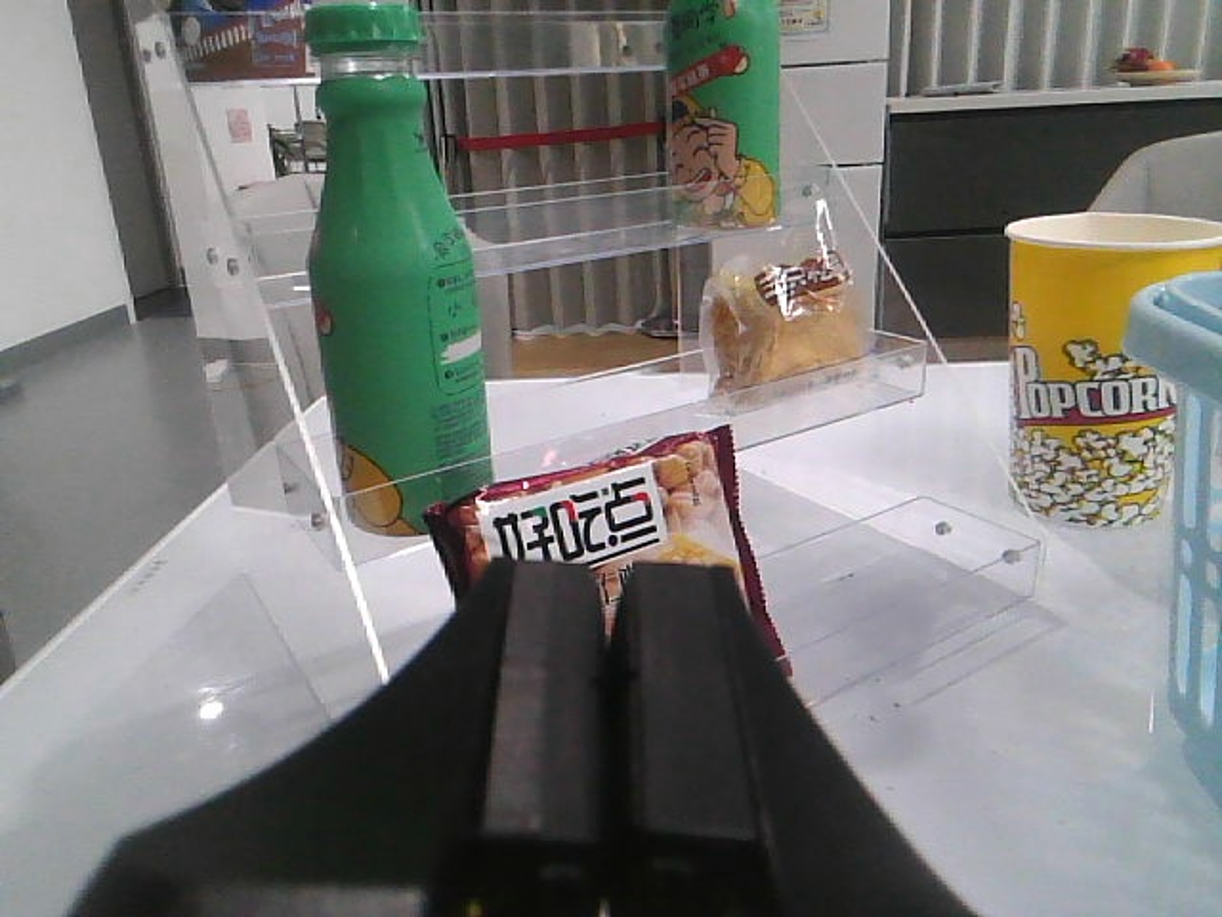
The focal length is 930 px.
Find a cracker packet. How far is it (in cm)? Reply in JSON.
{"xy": [611, 526], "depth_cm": 37.4}
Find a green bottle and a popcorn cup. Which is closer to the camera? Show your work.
Green bottle: pixel (392, 287), depth ≈ 35.4 cm
Popcorn cup: pixel (1098, 365), depth ≈ 53.4 cm
Compare the depths: 35.4 < 53.4
Closer to the camera: green bottle
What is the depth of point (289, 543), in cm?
62.0
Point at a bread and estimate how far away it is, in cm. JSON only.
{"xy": [781, 316], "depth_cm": 49.1}
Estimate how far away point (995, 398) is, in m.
0.809
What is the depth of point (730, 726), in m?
0.083
